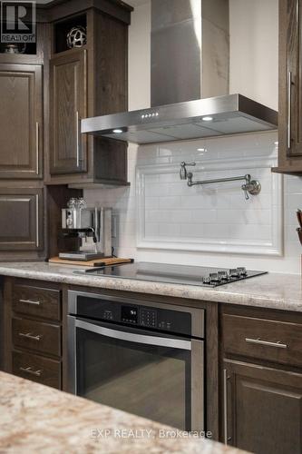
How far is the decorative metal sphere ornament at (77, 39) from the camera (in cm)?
281.2
